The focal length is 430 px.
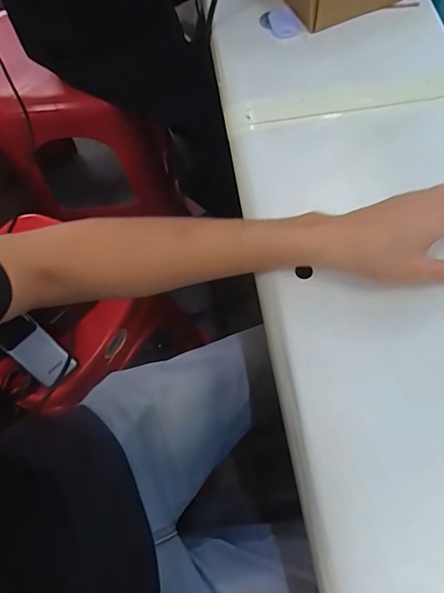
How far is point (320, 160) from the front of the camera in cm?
46.4

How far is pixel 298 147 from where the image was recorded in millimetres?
451

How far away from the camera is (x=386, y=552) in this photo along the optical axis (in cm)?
30.5

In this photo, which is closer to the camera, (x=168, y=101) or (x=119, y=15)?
(x=119, y=15)

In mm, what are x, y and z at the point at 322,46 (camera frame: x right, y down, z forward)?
(112, -274, 470)

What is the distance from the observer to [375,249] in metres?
0.314

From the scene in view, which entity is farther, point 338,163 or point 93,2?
point 93,2

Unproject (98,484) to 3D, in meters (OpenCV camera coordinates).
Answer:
(-0.145, 0.226, 0.524)

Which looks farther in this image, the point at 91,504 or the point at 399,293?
the point at 91,504

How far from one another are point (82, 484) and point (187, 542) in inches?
5.61

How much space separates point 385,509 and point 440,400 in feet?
0.328

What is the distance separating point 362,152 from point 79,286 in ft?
1.049

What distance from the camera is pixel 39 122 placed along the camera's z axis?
0.854 metres

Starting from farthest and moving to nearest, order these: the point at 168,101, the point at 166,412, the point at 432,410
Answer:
the point at 168,101 > the point at 166,412 > the point at 432,410

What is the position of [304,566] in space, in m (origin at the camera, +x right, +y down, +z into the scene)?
(0.088, 0.289, 0.439)

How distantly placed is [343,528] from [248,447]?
529mm

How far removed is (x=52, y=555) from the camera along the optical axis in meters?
0.490

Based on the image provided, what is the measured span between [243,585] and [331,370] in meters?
0.261

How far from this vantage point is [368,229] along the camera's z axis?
316 mm

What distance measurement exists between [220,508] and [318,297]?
0.599m

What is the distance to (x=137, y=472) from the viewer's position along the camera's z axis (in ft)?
1.556

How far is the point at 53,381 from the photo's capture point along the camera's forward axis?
0.603m

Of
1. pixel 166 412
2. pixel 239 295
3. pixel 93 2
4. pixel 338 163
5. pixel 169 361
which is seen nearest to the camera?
pixel 338 163
